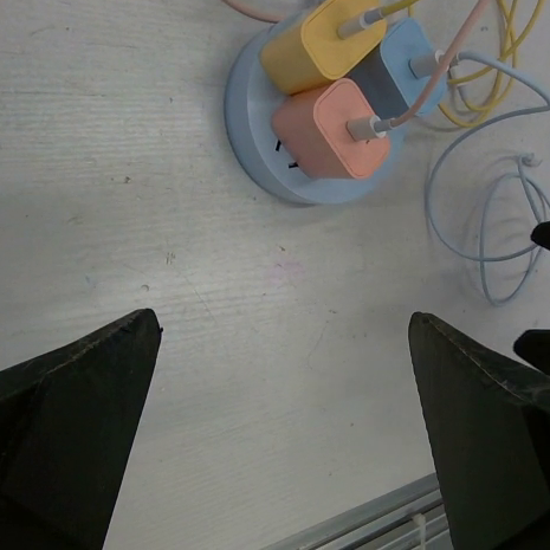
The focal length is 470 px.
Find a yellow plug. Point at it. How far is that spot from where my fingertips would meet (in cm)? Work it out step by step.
Where the fingertips would meet: pixel (281, 323), depth ≈ 14.9 cm
Yellow plug: pixel (305, 58), depth ≈ 19.0 cm
Forward = object depth - fingertip depth = 19.0 - 14.9 = 4.1 cm
Right of the fingertips ≈ 0.8 cm
Down from the fingertips ≈ -10.4 cm
Total distance = √(forward² + right² + down²) = √(4.1² + 0.8² + (-10.4)²) = 11.2 cm
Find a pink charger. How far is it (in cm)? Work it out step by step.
Position in the image: (309, 123)
Edges: (305, 92), (359, 178)
Size in the image = √((359 - 305)² + (178 - 92)²) = 102 px
Real size ≈ 4.5 cm
Depth = focal length · real size / size in the image = 470 · 4.5 / 102 = 20.7 cm
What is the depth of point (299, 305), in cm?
28.8
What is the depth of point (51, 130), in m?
0.209
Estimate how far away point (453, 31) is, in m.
0.311
